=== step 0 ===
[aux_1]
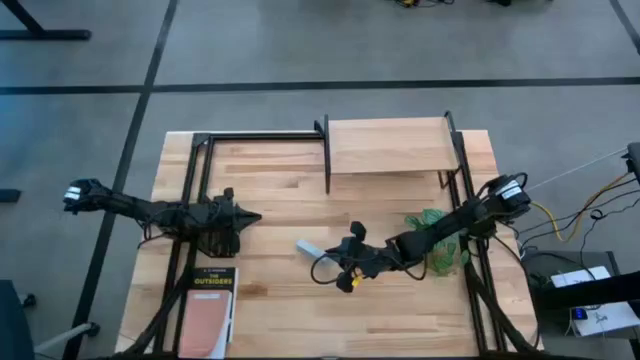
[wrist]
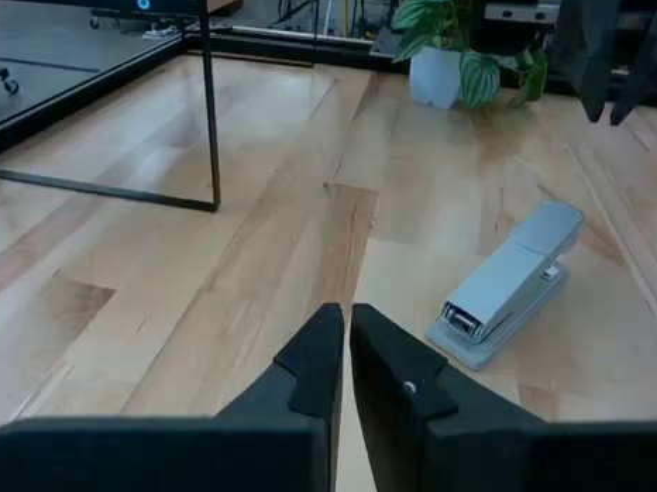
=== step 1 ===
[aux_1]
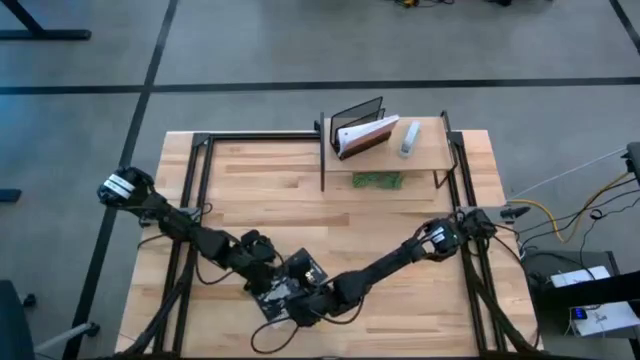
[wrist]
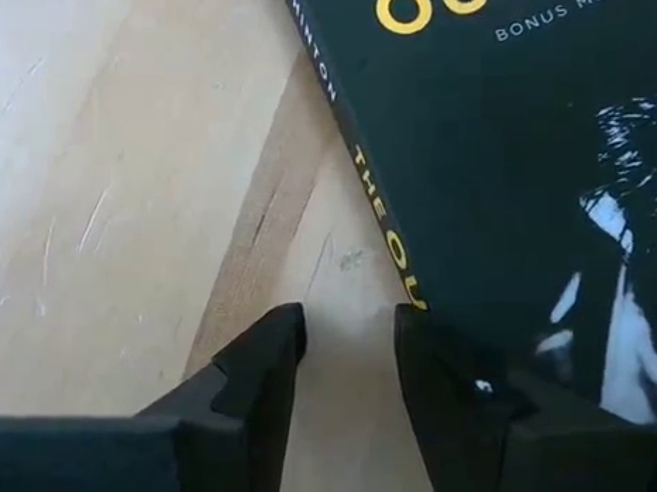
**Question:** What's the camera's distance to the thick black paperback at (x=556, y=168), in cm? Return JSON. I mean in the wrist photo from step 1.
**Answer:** {"estimate_cm": 9.6}

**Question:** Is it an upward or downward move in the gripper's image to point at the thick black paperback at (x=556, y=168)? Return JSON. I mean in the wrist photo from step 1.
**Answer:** {"estimate": "up"}

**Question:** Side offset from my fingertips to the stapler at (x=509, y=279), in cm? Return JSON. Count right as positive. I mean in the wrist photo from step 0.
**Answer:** {"right_cm": 10.2}

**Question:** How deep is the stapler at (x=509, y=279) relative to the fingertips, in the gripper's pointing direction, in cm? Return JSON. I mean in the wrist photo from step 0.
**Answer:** {"estimate_cm": 13.2}

